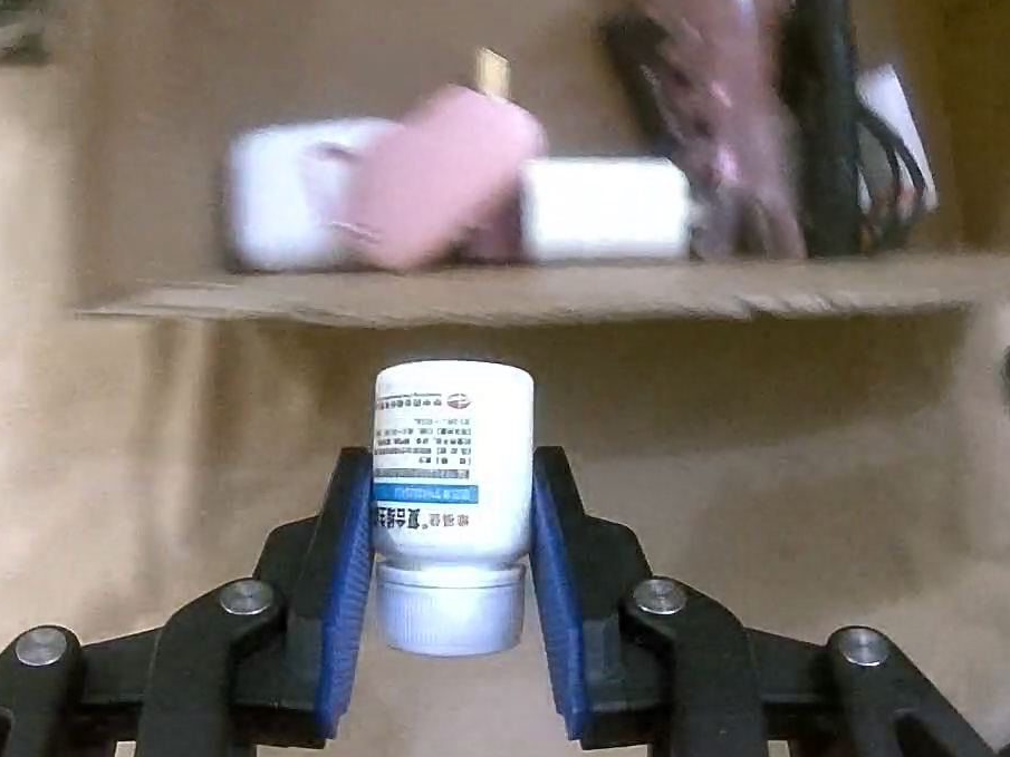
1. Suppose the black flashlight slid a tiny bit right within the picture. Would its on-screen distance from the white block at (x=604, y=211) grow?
yes
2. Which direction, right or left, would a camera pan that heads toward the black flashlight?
right
